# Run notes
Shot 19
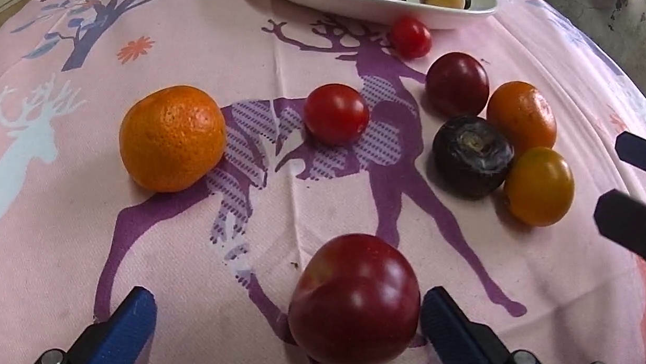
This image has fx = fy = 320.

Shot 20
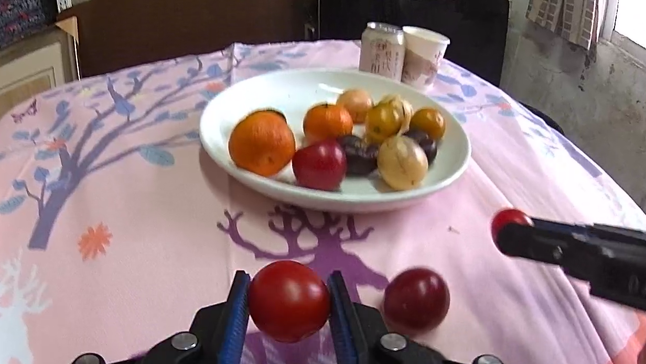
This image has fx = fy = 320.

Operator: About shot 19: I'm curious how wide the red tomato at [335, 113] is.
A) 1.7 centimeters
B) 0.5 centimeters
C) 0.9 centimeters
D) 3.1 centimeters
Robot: D
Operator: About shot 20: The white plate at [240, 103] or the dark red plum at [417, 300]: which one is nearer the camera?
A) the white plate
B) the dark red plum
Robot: B
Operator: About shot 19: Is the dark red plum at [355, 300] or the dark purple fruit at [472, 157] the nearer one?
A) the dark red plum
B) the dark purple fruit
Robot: A
